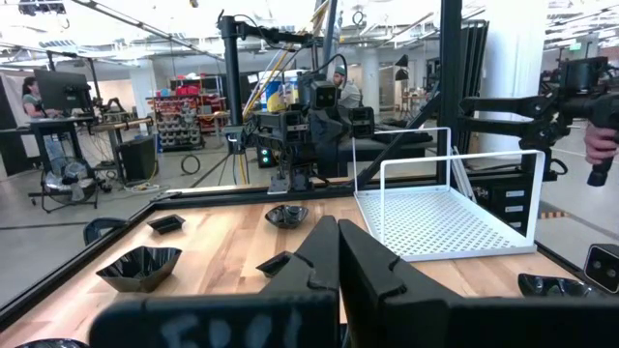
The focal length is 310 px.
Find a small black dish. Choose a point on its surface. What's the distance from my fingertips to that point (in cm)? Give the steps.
Where the fingertips would meet: pixel (341, 231), depth ≈ 11.0 cm
Small black dish: pixel (286, 216), depth ≈ 54.7 cm
Ahead = object depth - fingertip depth = 54.7 - 11.0 = 43.7 cm
Right of the fingertips ≈ -5.4 cm
Down from the fingertips ≈ 4.9 cm
Distance = √(ahead² + right² + down²) = √(43.7² + (-5.4)² + 4.9²) = 44.3 cm
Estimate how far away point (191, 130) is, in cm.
438.8
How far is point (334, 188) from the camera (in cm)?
66.7
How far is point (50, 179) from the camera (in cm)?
337.3
